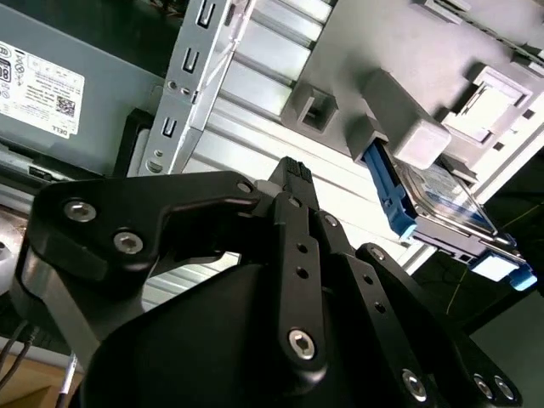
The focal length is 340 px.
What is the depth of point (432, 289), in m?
1.640
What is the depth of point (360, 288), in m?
0.088
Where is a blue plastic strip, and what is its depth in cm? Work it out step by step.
Pixel: (392, 193)
Opposite edges: (378, 196), (402, 186)
Size in the image = sqrt((402 - 378)**2 + (196 - 186)**2) = 26 px
Real size ~ 2.1 cm
Depth = focal length * real size / size in the image = 340 * 2.1 / 26 = 27.5 cm
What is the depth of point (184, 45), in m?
0.156
